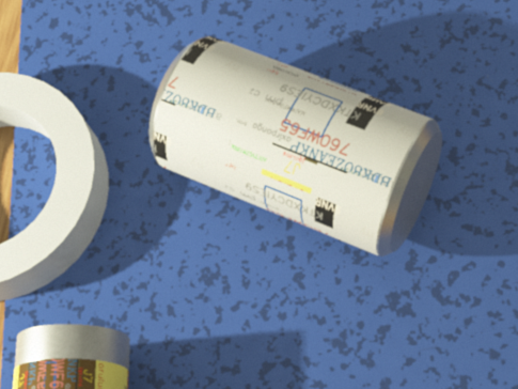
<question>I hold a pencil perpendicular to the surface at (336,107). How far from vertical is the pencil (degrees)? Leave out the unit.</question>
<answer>22</answer>
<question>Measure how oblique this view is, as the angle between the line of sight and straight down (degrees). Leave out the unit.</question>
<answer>24</answer>
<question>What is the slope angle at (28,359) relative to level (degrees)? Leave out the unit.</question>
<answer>31</answer>
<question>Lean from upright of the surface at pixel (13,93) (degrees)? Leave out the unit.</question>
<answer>90</answer>
